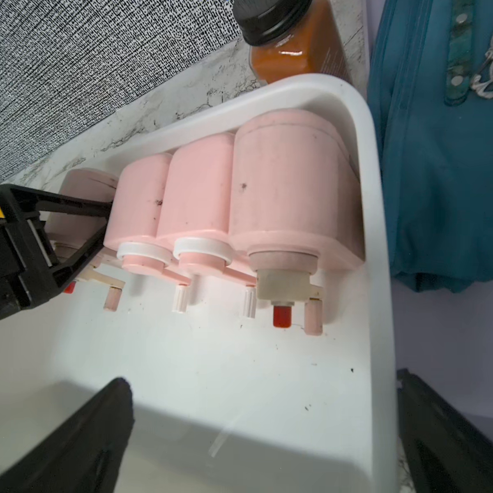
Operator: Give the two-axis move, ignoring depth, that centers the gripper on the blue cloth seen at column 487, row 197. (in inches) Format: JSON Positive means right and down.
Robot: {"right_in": 4.2, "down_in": -1.8}
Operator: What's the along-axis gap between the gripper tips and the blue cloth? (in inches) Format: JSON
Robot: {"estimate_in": 2.5}
